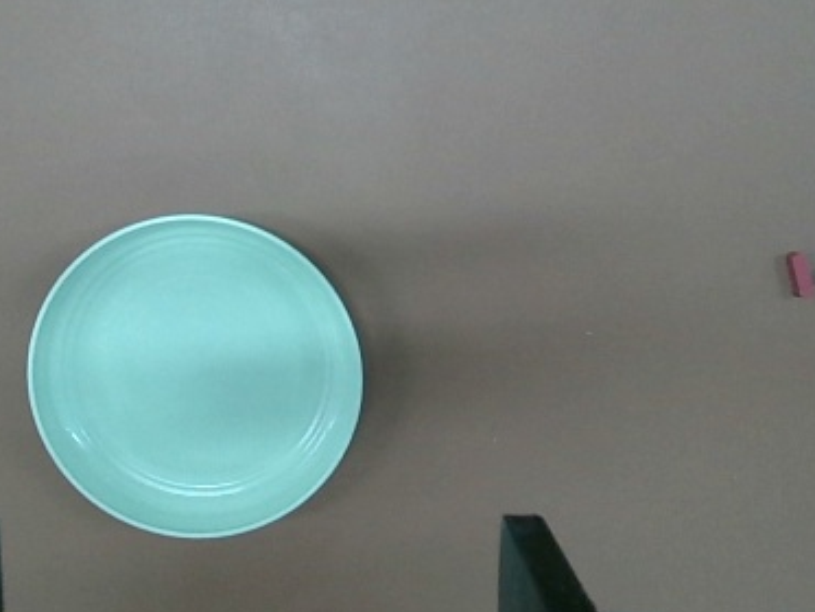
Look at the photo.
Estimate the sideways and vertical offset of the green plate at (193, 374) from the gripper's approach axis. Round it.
Go 6 cm left and 7 cm down.
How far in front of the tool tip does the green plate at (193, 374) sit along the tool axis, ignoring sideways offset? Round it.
About 35 cm.
